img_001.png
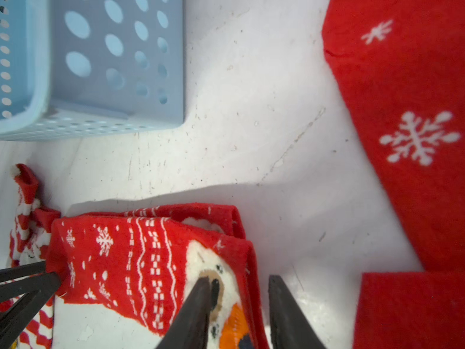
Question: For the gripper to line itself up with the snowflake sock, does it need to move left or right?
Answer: left

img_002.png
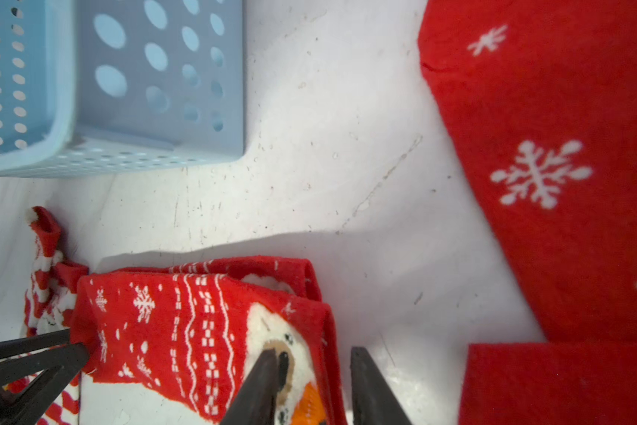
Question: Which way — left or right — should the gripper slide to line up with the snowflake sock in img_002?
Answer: left

